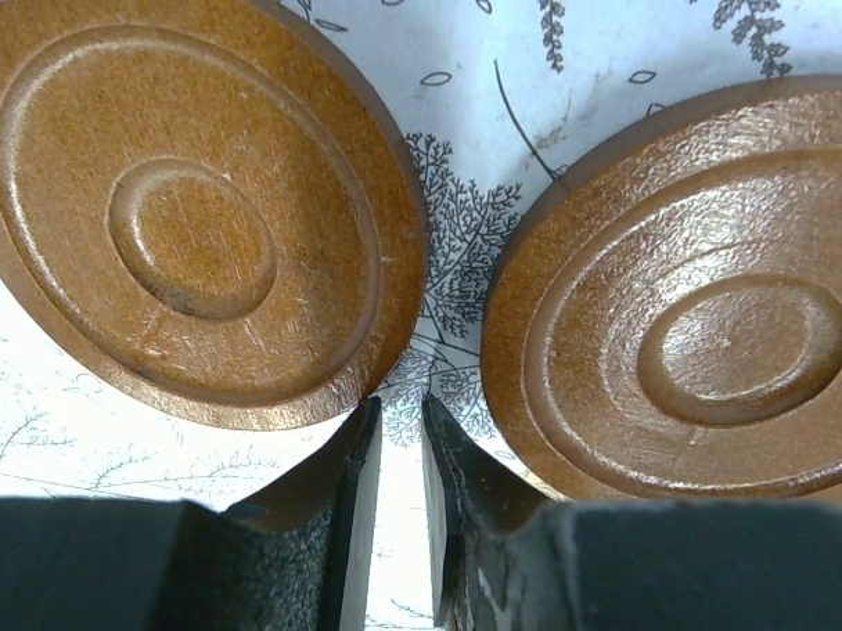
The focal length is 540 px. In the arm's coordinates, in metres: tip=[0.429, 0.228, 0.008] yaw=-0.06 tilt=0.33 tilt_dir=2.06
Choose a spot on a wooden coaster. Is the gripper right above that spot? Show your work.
Wooden coaster: pixel (191, 190)
Going straight down, the gripper lands at: (402, 402)
Error right in the picture ~ -0.045 m
Error up in the picture ~ 0.060 m
Picture right, in the arm's axes = (cos(yaw), sin(yaw)) = (cos(-0.06), sin(-0.06)) = (0.998, -0.060)
Picture up, in the arm's axes = (-sin(yaw), cos(yaw)) = (0.060, 0.998)
Move = error right * picture right + error up * picture up = -0.045 * (0.998, -0.060) + 0.060 * (0.060, 0.998) = (-0.041, 0.063) m
Target = tip + move = (0.429, 0.228) + (-0.041, 0.063) = (0.388, 0.291) m
Length of the move = sqrt((-0.041)**2 + 0.063**2) = 0.075 m
Lined up (within 0.02 m)? 0.075 >= 0.02, so no
